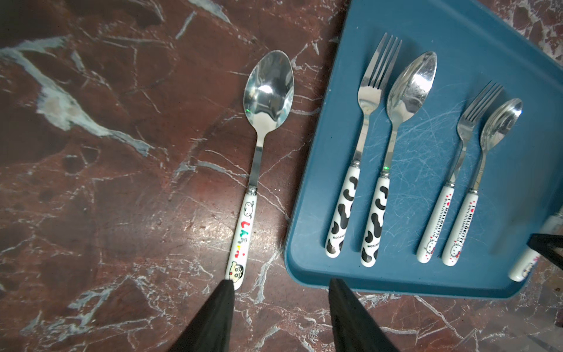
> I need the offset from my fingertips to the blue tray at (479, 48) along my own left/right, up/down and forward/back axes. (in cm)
19.6 right; 10.5 up; 16.3 forward
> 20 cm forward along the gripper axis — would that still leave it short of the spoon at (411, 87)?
Nope
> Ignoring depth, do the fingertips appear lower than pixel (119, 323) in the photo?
Nope
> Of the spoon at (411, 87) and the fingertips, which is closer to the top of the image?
The spoon at (411, 87)
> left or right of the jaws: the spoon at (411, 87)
right
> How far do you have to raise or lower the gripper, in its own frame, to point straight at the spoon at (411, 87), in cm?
7.5 up
